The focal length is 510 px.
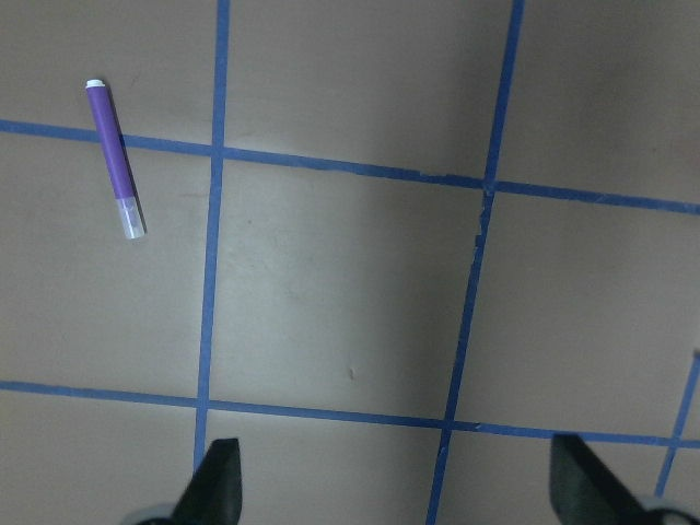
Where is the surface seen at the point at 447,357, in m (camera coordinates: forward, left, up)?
(0.492, -0.092, -0.090)

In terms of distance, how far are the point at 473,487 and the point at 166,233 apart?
0.40 meters

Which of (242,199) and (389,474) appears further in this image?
(389,474)

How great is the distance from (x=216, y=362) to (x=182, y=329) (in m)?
0.04

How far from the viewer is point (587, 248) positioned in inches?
18.62

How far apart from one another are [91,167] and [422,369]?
351mm

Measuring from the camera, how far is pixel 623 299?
48.6cm

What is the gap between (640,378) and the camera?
50.7 cm

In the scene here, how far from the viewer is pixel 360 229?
0.46m

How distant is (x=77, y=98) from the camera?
0.42 m

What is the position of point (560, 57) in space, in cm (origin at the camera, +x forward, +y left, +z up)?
(43.2, -17.7, 17.7)

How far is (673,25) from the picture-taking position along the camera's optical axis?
43.1cm

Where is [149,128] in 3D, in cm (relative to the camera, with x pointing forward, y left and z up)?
(43.1, 17.3, 11.6)

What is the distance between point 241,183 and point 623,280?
14.47 inches

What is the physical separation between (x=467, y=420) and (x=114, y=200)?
1.289 ft

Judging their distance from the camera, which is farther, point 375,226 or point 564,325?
point 564,325

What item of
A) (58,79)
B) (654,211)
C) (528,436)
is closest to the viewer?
(58,79)

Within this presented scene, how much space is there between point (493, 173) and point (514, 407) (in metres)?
0.23

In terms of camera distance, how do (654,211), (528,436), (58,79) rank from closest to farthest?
(58,79) → (654,211) → (528,436)

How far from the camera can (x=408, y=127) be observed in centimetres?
44.0

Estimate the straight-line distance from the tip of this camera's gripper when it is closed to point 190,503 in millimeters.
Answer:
69

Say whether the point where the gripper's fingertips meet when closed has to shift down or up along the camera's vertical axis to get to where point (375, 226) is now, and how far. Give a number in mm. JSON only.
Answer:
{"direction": "up", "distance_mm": 92}

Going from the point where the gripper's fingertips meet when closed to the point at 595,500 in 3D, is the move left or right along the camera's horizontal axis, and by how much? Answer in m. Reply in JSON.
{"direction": "right", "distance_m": 0.044}

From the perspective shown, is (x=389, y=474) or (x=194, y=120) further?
(x=389, y=474)

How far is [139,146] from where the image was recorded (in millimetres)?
434

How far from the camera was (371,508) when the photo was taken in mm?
529

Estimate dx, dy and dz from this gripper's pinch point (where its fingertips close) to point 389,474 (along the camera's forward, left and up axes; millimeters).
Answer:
(360, -25, -158)
